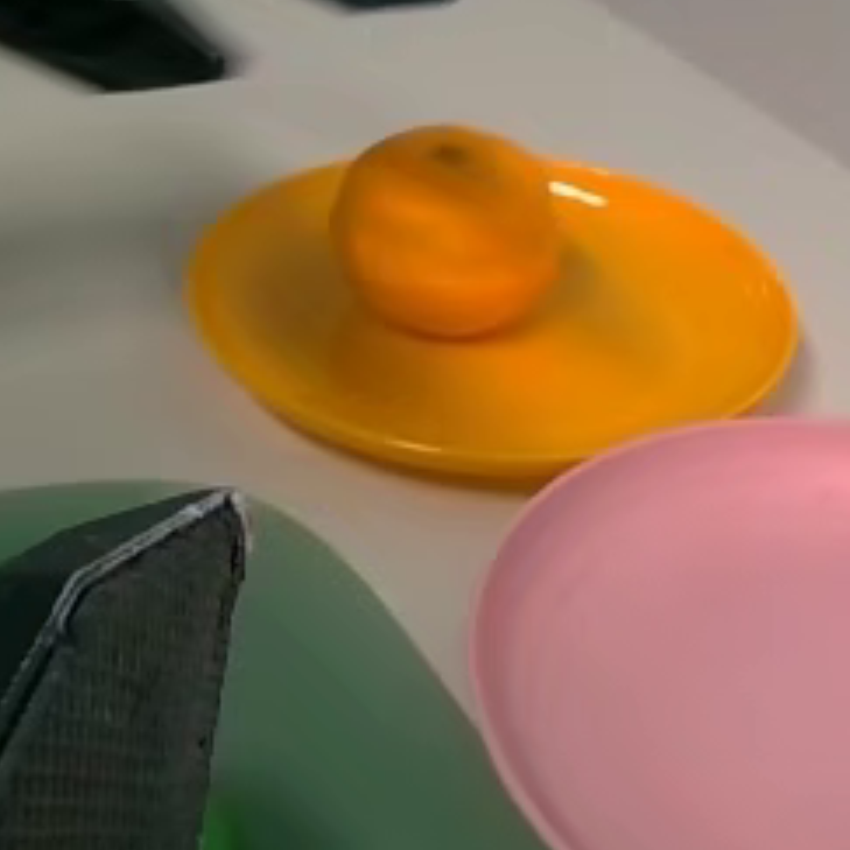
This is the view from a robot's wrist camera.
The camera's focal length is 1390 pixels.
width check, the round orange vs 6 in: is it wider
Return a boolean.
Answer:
False
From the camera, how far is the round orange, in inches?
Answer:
17.2 in.
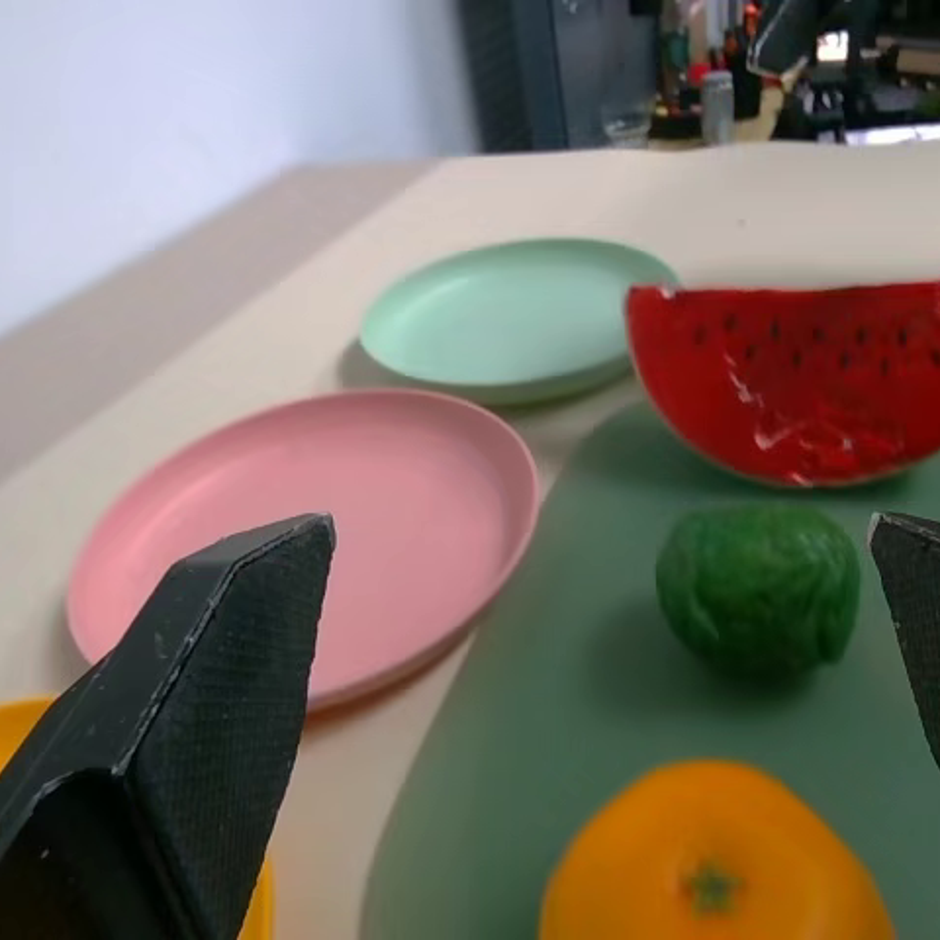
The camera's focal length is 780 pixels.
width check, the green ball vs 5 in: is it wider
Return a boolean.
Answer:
False
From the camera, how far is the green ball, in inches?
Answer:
8.6 in.
